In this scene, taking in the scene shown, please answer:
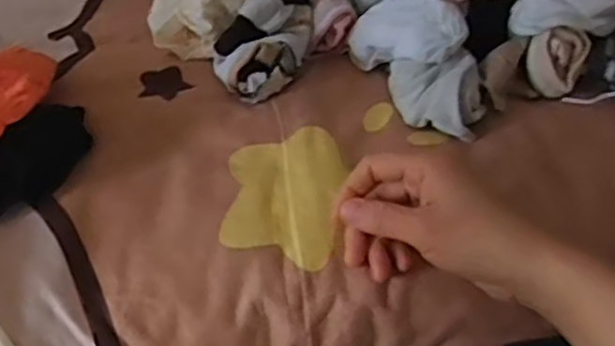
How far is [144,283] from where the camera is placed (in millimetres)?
455

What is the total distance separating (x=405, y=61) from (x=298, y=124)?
0.097 meters

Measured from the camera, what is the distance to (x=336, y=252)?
465 mm

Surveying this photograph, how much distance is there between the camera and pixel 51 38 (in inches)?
24.14

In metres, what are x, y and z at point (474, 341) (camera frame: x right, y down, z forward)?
(0.108, 0.108, 0.477)

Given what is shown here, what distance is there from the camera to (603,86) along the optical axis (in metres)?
0.577

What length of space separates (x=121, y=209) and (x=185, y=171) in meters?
0.050

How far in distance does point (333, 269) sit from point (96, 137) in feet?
0.644

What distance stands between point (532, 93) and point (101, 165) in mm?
330

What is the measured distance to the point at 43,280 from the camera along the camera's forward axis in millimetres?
445

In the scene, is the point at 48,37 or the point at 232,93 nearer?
the point at 232,93

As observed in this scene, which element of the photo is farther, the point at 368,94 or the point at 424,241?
the point at 368,94

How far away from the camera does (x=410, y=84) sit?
0.543m

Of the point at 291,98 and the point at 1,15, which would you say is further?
the point at 1,15

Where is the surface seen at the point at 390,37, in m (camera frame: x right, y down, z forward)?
(0.064, -0.104, 0.556)

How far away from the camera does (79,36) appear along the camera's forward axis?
621mm

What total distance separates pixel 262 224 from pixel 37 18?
319mm

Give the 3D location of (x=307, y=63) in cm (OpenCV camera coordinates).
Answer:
(0.0, -8.8, 58.2)

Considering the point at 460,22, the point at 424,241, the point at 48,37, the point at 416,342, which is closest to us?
the point at 424,241

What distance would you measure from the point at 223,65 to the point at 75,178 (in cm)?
14.1

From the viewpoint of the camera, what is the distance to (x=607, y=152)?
1.686 ft

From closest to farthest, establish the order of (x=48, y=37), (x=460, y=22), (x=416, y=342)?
(x=416, y=342), (x=460, y=22), (x=48, y=37)

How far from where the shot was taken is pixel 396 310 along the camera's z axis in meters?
0.464
